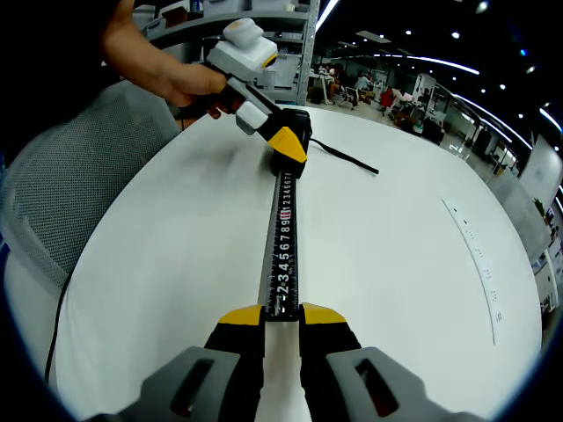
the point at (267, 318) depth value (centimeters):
11.5
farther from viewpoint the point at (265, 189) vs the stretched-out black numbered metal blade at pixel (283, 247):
point at (265, 189)
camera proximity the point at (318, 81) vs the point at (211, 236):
point at (211, 236)
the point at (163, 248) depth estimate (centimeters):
16.1
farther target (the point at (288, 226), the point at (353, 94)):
point at (353, 94)
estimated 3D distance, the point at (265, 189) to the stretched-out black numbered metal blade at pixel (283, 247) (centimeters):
10.4
